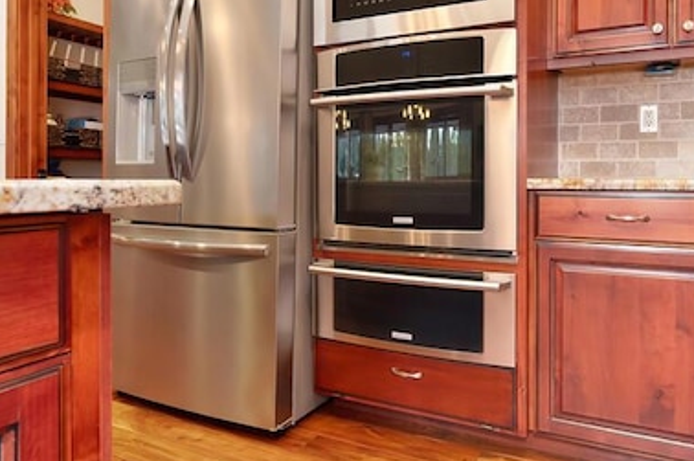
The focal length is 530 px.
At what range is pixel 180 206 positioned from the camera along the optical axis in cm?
212

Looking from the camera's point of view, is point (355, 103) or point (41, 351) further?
point (355, 103)

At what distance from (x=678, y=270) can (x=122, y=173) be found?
2092mm

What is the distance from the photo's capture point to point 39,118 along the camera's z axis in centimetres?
306

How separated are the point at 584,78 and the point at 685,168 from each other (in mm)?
543

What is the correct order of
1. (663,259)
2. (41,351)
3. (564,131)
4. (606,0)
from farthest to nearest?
(564,131), (606,0), (663,259), (41,351)

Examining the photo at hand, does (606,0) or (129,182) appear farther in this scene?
(606,0)

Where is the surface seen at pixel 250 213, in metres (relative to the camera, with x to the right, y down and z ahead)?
(-0.33, -0.07, 1.97)

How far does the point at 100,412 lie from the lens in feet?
2.31

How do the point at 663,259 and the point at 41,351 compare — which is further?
the point at 663,259

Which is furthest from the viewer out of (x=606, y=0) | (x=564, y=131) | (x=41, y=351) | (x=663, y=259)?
(x=564, y=131)

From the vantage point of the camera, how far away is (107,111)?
2350mm

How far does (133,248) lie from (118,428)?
0.66 m

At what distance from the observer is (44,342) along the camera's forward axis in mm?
636

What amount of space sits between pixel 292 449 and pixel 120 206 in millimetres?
1533

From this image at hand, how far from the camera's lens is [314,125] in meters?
2.02

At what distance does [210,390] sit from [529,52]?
1.66m

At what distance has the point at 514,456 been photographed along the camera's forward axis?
1788 millimetres

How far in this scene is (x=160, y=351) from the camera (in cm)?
226

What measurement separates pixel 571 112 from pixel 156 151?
5.50ft

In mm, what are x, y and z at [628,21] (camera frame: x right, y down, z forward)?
(1000, -744, 1671)

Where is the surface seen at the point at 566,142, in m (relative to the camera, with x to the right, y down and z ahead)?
(0.94, -0.38, 2.10)

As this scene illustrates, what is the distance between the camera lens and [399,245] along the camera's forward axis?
1861 millimetres
